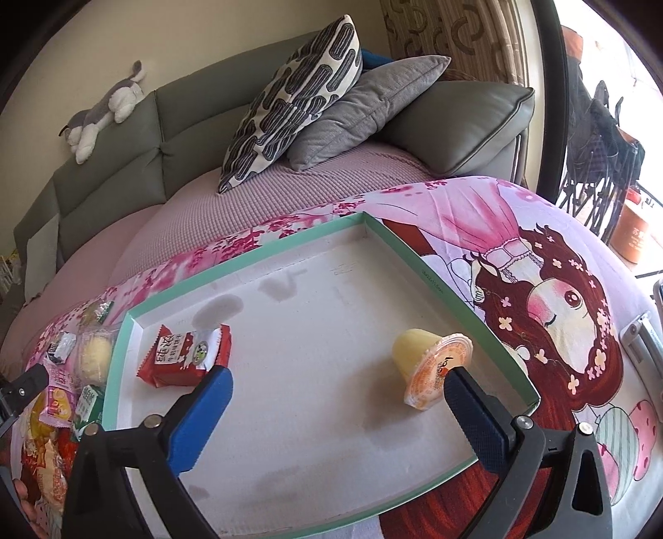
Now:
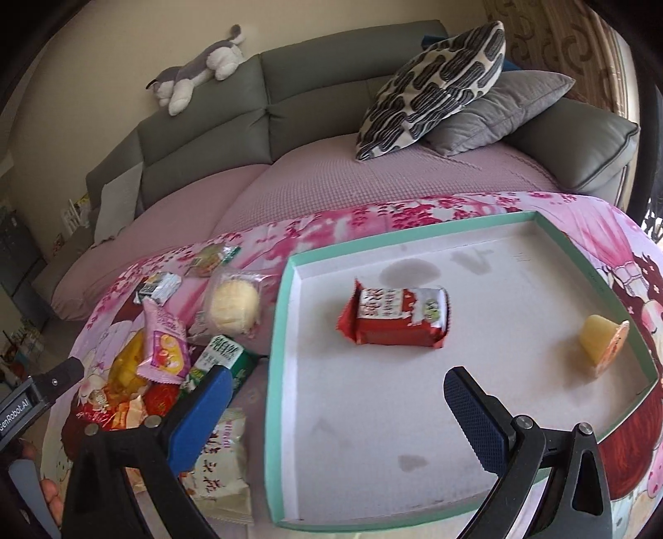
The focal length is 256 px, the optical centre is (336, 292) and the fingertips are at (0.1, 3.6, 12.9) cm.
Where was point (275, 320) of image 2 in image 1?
[109, 370]
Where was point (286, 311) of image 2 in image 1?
[123, 360]
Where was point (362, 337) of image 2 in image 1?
[158, 381]
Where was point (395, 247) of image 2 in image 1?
[207, 286]
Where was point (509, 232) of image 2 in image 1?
[334, 242]
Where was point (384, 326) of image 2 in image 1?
[168, 370]
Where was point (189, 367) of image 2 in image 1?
[73, 413]
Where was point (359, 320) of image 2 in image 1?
[155, 366]
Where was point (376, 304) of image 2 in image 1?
[166, 350]
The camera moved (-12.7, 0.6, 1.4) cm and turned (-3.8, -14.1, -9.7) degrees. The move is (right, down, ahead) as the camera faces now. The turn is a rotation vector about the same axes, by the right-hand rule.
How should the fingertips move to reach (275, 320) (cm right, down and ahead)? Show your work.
Match in image 1: (109, 370)
Lens distortion: too large to triangulate
Estimated depth ≈ 19.7 cm
Right of the camera = (x − centre x) × depth ÷ focal length = (275 − 336) × 19.7 ÷ 256 = -4.7 cm
Down from the camera = (y − centre y) × depth ÷ focal length = (320 − 292) × 19.7 ÷ 256 = 2.2 cm
Offset = (right, down, depth) − fingertips = (-4.7, 2.2, 19.7) − (0.1, 3.6, 12.9) = (-4.8, -1.4, 6.8) cm
Would closing now pinch that exact spot? no
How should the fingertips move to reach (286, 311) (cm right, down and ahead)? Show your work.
Match in image 1: (123, 360)
Lens distortion: too large to triangulate
Estimated depth ≈ 21.5 cm
Right of the camera = (x − centre x) × depth ÷ focal length = (286 − 336) × 21.5 ÷ 256 = -4.2 cm
Down from the camera = (y − centre y) × depth ÷ focal length = (311 − 292) × 21.5 ÷ 256 = 1.6 cm
Offset = (right, down, depth) − fingertips = (-4.2, 1.6, 21.5) − (0.1, 3.6, 12.9) = (-4.3, -2.0, 8.6) cm
Would closing now pinch that exact spot? no
